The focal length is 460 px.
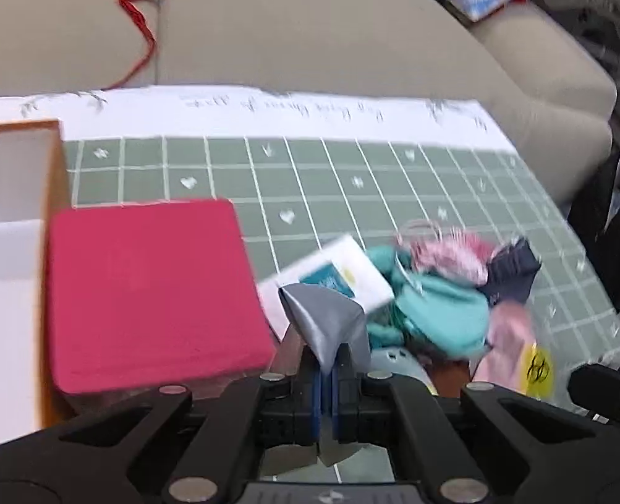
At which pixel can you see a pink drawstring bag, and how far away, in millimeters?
(446, 251), 399 millimeters

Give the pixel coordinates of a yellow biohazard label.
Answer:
(539, 368)

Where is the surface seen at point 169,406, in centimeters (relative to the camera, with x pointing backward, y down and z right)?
(-8.4, 3.0, -2.8)

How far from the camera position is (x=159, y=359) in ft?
0.719

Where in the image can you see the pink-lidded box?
(149,291)

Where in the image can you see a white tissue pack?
[335, 276]

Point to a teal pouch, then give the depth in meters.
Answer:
[443, 313], 0.376 meters

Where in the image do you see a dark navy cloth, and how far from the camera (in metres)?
(514, 266), 0.449 metres

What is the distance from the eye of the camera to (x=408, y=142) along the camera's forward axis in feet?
1.936

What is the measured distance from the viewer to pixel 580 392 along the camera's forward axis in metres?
0.169

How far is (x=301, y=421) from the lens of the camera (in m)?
0.092

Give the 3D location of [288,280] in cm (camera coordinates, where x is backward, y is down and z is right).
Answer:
(-37.9, 2.3, -1.8)

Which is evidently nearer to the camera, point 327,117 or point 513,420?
point 513,420

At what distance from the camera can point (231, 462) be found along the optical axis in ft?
0.217

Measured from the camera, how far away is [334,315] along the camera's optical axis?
131 millimetres

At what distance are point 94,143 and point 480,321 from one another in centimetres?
42.4

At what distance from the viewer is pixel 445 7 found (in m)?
1.012

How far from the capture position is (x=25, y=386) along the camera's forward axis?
28.7cm

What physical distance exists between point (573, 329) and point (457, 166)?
26.1cm

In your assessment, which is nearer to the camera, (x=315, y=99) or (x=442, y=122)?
(x=315, y=99)

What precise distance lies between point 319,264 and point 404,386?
287mm

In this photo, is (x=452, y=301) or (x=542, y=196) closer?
(x=452, y=301)

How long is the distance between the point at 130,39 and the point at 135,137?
238 millimetres
